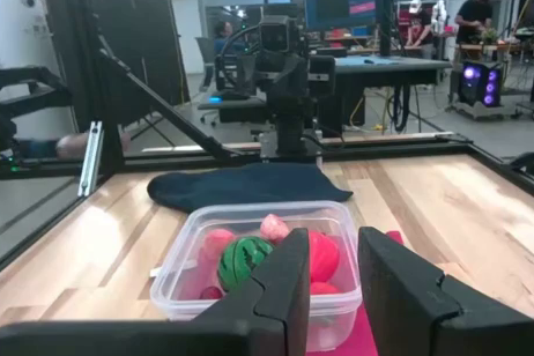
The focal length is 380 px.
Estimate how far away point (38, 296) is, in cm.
39.5
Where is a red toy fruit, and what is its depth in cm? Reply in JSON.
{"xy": [324, 249], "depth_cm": 36.3}
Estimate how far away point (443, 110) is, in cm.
441.6
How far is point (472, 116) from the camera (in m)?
4.188
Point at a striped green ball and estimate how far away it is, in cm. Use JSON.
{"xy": [246, 251], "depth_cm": 34.6}
